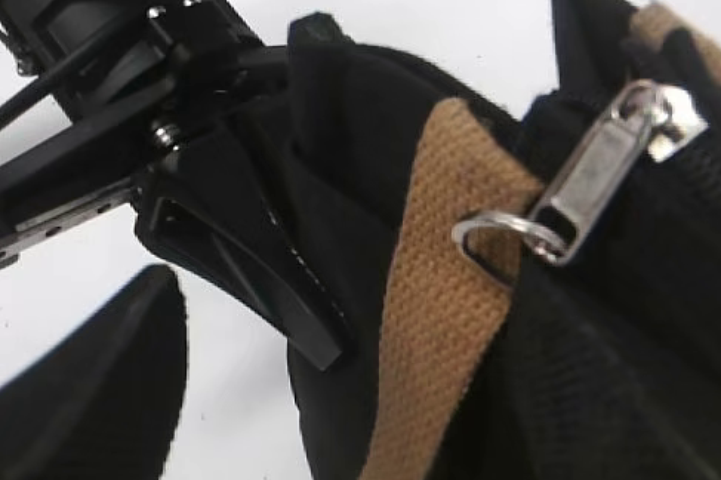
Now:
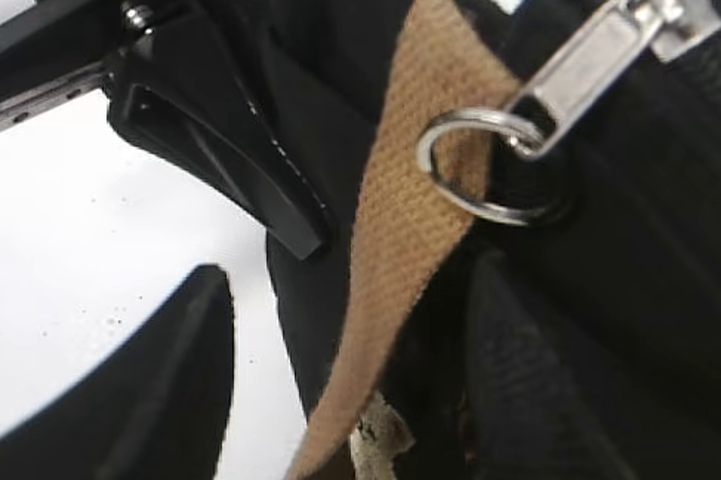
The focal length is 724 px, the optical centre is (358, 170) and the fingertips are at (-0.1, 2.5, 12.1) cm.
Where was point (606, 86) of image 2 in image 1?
[614, 189]
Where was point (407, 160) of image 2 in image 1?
[433, 258]
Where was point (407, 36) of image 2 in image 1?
[427, 143]
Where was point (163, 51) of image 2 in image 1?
[189, 166]
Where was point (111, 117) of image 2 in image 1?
[138, 230]
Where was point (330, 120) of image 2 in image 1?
[349, 228]
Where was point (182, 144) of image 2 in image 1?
[205, 255]
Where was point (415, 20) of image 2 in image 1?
[433, 128]
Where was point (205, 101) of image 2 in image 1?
[227, 212]
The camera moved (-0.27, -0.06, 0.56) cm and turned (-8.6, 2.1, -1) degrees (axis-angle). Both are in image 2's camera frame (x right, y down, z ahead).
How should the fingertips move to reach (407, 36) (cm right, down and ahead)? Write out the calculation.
Match in image 1: (427, 143)
Lens distortion: small
Without the rotation = (427, 143) rotated by (8.6, -2.1, 1) degrees = (403, 34)
Parallax in x = 403 - 407 = -4 px, too small to triangulate
Depth by eye: about 14.8 cm
Right of the camera = (x - centre x) * depth / focal length = (407 - 358) * 14.8 / 724 = 1.0 cm
Down from the camera = (y - centre y) * depth / focal length = (36 - 170) * 14.8 / 724 = -2.7 cm
From the fingertips = (right, down, depth) - fingertips = (1.0, -2.7, 14.8) - (-0.1, 2.5, 12.1) = (1.1, -5.2, 2.7) cm
Between the fingers? no
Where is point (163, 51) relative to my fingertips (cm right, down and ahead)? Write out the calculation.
Match in image 1: (189, 166)
Lens distortion: small
Without the rotation = (189, 166) rotated by (8.6, -2.1, 1) degrees = (159, 53)
Parallax in x = 159 - 163 = -4 px, too small to triangulate
Depth by eye: about 20.3 cm
Right of the camera = (x - centre x) * depth / focal length = (163 - 358) * 20.3 / 724 = -5.5 cm
Down from the camera = (y - centre y) * depth / focal length = (51 - 170) * 20.3 / 724 = -3.3 cm
From the fingertips = (right, down, depth) - fingertips = (-5.5, -3.3, 20.3) - (-0.1, 2.5, 12.1) = (-5.4, -5.8, 8.2) cm
Between the fingers? no
